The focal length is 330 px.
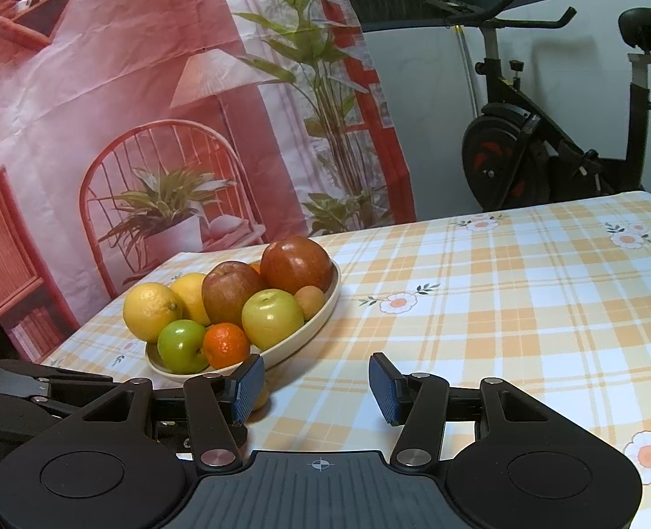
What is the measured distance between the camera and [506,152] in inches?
41.22

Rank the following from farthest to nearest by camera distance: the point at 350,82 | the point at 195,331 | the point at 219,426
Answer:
the point at 350,82 → the point at 195,331 → the point at 219,426

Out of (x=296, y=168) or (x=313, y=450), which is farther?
(x=296, y=168)

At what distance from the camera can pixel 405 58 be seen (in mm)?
1239

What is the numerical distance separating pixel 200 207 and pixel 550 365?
0.749 meters

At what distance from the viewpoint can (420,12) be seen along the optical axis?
1.282m

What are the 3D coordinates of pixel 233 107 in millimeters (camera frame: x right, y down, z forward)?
(-221, -384, 724)

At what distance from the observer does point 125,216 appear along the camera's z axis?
652 mm

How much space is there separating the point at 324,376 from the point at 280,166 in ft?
2.306

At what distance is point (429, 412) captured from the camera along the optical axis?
0.242 ft

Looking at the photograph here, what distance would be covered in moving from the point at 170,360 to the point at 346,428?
15.3 centimetres

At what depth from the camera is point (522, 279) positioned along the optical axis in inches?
9.18

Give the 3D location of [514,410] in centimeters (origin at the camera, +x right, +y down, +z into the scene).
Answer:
(5.2, 3.9, 7.3)

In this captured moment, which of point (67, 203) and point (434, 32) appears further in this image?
point (434, 32)

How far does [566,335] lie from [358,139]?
2.790 ft

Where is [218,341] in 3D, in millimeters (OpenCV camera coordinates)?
(-78, 55, 229)

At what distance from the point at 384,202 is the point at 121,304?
77.2 cm

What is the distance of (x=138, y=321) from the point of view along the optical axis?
0.257 meters

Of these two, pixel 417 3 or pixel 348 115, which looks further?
pixel 417 3

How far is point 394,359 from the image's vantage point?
0.208 metres

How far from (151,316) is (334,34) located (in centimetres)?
91.5

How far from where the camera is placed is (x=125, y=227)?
0.658 m

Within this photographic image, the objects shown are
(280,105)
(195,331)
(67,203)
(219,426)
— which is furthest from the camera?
(280,105)
